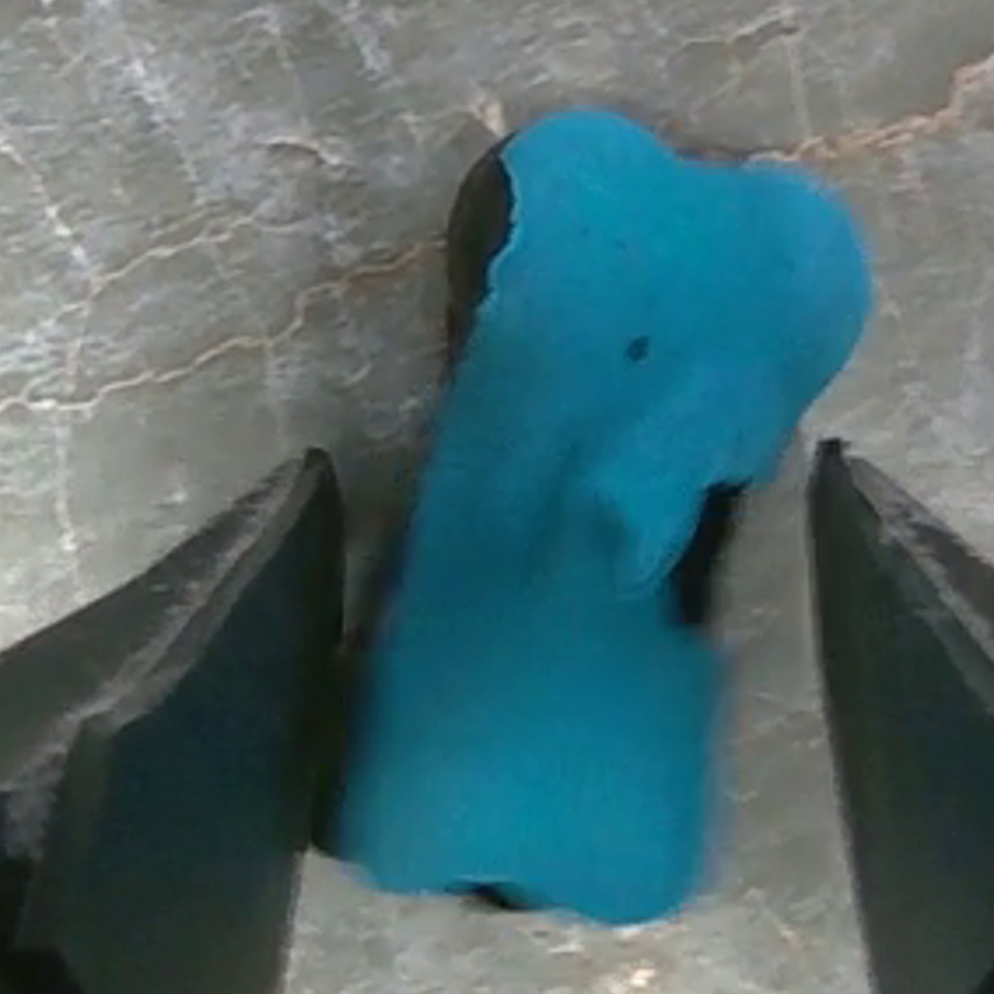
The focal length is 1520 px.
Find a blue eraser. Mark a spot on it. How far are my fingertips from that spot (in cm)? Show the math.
Where the fingertips would meet: at (574, 491), depth ≈ 15.0 cm
Blue eraser: at (677, 278), depth ≈ 14.0 cm
Forward = object depth - fingertip depth = 14.0 - 15.0 = -1.0 cm
Right of the fingertips ≈ 1.0 cm
Down from the fingertips ≈ -2.1 cm
Distance = √(forward² + right² + down²) = √((-1.0)² + 1.0² + (-2.1)²) = 2.5 cm
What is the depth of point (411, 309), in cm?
15.5
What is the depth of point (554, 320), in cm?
13.7
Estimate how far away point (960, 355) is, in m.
0.165
